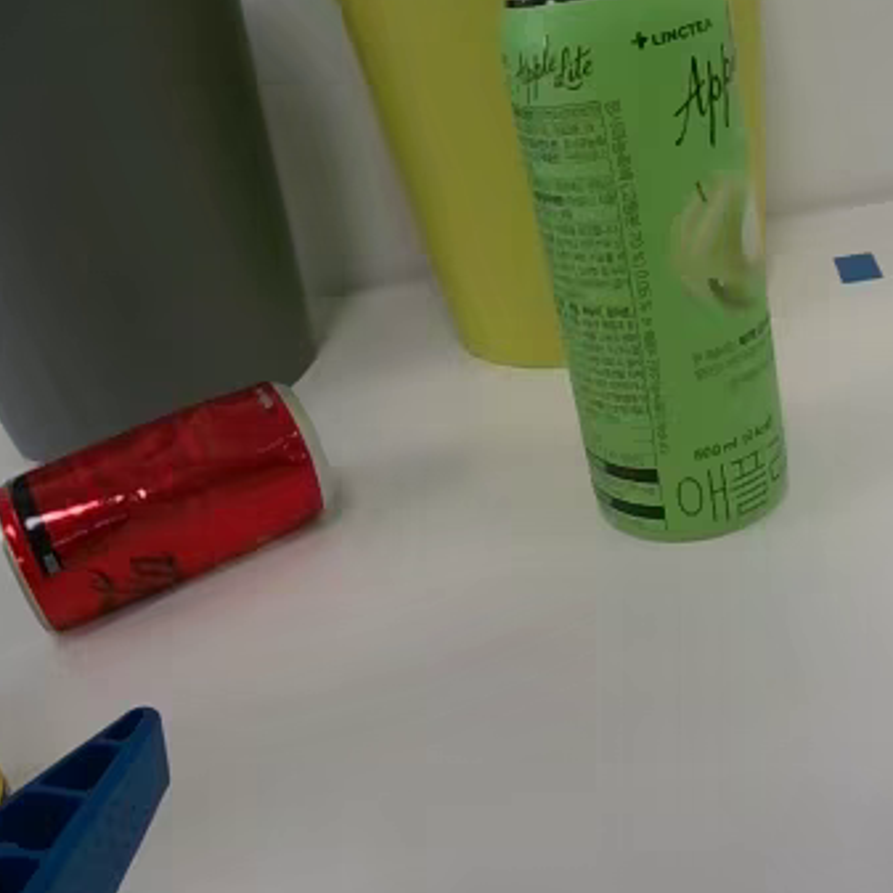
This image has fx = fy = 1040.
Would a ruler show the red can as wider than 10 centimeters?

No

what length is the red can
Report lengths in cm. Reply in plain English.

It measures roughly 10.1 centimeters.

How far is the gray bin from where the picture was taken in cm? Reply in plain English.

41.6 centimeters or so.

The green bottle and the red can: which one is nearer to the camera? Reply in plain English.

the green bottle

